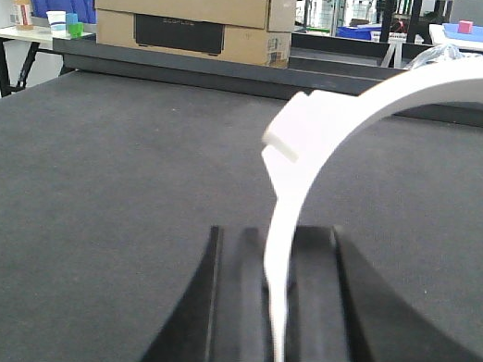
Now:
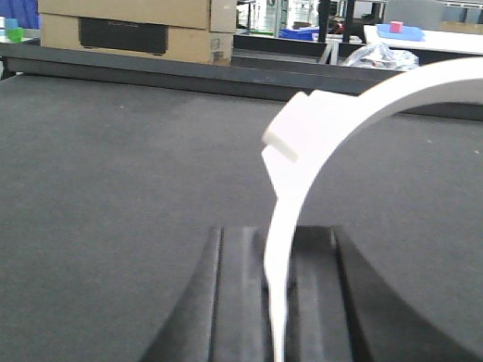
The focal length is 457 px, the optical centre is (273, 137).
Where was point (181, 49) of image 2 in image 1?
[238, 49]
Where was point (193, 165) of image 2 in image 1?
[246, 179]
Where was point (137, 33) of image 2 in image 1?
[192, 32]
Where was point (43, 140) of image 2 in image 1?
[93, 143]
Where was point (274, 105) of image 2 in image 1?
hidden
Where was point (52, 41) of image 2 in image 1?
[107, 38]
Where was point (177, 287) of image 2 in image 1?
hidden
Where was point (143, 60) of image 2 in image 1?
[198, 60]
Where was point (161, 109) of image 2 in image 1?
[214, 113]
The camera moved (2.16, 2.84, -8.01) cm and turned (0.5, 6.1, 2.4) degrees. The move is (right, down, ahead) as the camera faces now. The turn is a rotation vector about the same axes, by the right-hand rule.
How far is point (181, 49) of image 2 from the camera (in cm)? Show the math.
Match in image 1: (238, 49)
Lens distortion: small
Without the rotation = (238, 49) rotated by (-0.5, -6.1, -2.4) degrees = (185, 54)
Shift in y = 54 - 49 = 5 px, too small to triangulate
Depth: about 118.3 cm
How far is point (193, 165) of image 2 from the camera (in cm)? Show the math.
Match in image 1: (246, 179)
Lens distortion: small
Without the rotation = (246, 179) rotated by (-0.5, -6.1, -2.4) degrees = (199, 186)
Shift in y = 186 - 165 = 21 px
Pixels from centre = 186 - 137 = 49 px
Depth = (focal length * move down - pixels from centre * move ahead) / shift = (457 * 2.84 - 49 * (-8.01)) / 21 = (1297.88 - (-392.49)) / 21 = 1690.37 / 21 = 80.5 cm
